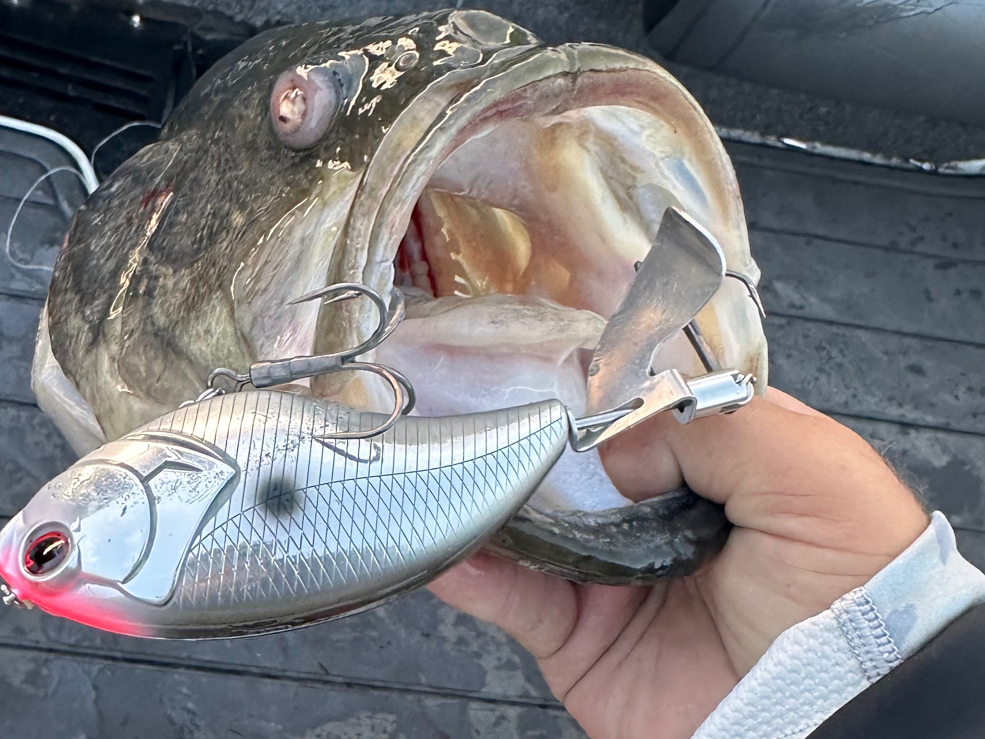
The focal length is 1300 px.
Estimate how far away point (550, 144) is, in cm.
28.9
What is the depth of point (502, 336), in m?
0.28
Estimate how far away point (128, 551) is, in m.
0.20
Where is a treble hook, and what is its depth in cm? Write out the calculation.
Pixel: (333, 359)
Opposite edges: (198, 396), (401, 319)
Apparent size = √((401 - 198)² + (396 - 319)²) = 217 px
True size ≈ 3.8 cm
Depth = focal length × true size / apparent size = 1300 × 3.8 / 217 = 22.8 cm
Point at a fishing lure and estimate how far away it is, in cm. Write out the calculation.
Pixel: (334, 478)
Opposite edges: (7, 594), (735, 372)
Apparent size = √((735 - 7)² + (594 - 372)²) = 761 px
True size ≈ 12.7 cm
Depth = focal length × true size / apparent size = 1300 × 12.7 / 761 = 21.7 cm
